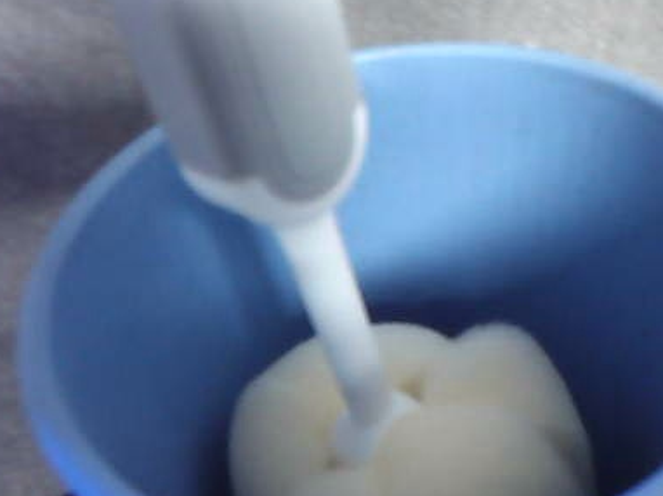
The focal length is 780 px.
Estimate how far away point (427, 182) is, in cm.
11.7
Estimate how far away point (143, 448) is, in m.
0.090
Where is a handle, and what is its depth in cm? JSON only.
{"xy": [221, 21], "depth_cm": 6.7}
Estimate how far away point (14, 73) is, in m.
0.135
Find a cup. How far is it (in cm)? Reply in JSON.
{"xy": [629, 248], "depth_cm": 10.7}
